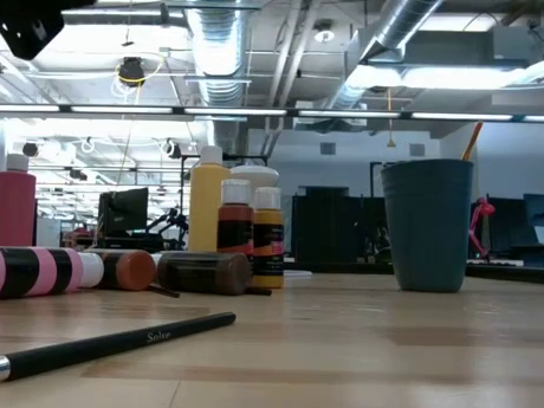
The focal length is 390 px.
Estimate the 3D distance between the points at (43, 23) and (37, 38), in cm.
1.4
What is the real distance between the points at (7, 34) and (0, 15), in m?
0.014
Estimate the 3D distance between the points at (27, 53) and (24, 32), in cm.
2.5
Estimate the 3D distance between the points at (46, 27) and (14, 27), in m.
0.038
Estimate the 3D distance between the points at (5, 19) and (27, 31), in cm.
3.6
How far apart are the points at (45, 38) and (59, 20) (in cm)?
2.4
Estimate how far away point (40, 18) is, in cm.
33.2
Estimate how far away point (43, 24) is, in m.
0.337
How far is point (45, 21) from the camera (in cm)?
34.8
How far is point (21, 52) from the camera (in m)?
0.326
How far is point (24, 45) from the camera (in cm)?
32.1
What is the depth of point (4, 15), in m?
0.313
